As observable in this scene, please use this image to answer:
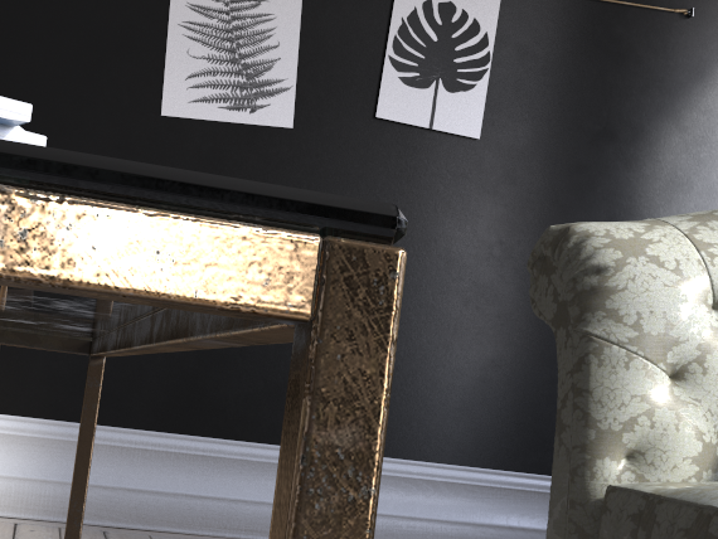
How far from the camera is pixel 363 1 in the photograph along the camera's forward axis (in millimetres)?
4071

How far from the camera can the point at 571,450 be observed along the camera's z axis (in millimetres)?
2144

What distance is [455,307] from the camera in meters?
4.07

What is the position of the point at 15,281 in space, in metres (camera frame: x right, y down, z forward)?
(-0.09, 0.00, 0.27)

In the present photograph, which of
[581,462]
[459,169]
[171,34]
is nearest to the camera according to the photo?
[581,462]

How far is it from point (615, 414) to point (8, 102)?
173 cm

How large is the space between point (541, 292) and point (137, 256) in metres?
2.16

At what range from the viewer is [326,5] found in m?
4.03

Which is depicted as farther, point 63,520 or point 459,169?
point 459,169

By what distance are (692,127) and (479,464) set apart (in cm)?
155

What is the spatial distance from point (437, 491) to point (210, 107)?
1574 millimetres

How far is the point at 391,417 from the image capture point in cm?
397

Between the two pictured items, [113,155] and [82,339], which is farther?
[113,155]

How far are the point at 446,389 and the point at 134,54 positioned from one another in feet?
5.29

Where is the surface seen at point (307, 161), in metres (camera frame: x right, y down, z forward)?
(-0.18, -0.38, 3.96)

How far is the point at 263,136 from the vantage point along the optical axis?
3.93 m

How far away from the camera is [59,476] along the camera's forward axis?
362 cm

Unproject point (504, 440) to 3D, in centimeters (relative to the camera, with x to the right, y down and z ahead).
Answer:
(53, 62, 408)

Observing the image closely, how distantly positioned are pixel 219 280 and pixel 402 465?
375cm

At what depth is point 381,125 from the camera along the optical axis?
4.05m

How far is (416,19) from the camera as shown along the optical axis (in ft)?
13.5

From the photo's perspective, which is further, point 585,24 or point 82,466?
point 585,24

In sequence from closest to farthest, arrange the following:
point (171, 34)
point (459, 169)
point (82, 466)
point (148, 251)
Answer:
point (148, 251) → point (82, 466) → point (171, 34) → point (459, 169)
